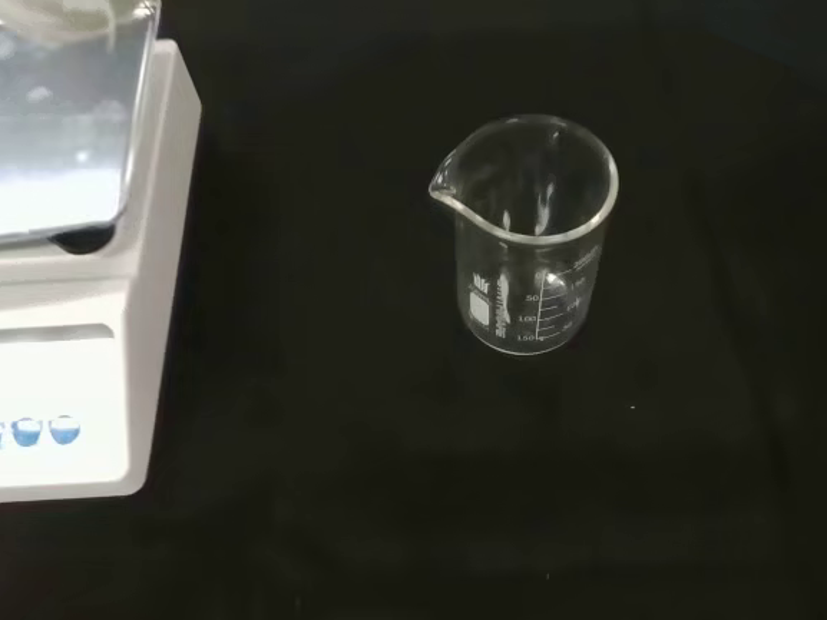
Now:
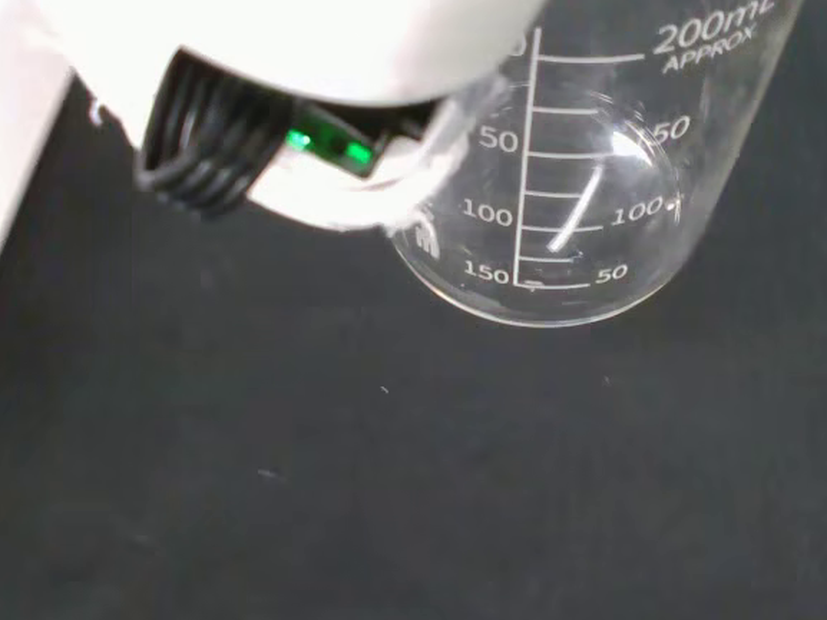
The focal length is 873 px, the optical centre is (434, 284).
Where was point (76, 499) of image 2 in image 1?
[255, 375]
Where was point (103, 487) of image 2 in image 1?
[269, 367]
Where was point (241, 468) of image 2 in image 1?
[343, 350]
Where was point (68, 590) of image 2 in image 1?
[262, 420]
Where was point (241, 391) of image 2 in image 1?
[335, 309]
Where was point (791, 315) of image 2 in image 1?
[650, 234]
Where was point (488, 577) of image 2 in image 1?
[487, 391]
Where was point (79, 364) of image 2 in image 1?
[238, 303]
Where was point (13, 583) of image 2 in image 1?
[231, 420]
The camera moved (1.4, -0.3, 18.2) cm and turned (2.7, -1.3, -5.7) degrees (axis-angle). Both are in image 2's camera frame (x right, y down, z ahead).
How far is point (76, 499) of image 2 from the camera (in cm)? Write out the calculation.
Same point in image 1: (255, 375)
Lens distortion: small
With the camera's turn undone = (255, 375) rotated by (-2.7, 1.3, 5.7) degrees = (264, 399)
Shift in x = 264 - 76 = 188 px
Pixels from centre = 264 - 434 = -170 px
Depth = (focal length * move right - pixels from centre * move ahead) / shift = (873 * 1.4 - (-170) * 18.2) / 188 = (1222.2 - (-3094)) / 188 = 4316.2 / 188 = 23.0 cm
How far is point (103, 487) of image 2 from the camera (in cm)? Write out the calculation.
Same point in image 1: (269, 367)
Lens distortion: small
With the camera's turn undone = (269, 367) rotated by (-2.7, 1.3, 5.7) degrees = (279, 392)
Shift in x = 279 - 103 = 176 px
Pixels from centre = 279 - 434 = -155 px
Depth = (focal length * move right - pixels from centre * move ahead) / shift = (873 * 1.4 - (-155) * 18.2) / 176 = (1222.2 - (-2821)) / 176 = 4043.2 / 176 = 23.0 cm
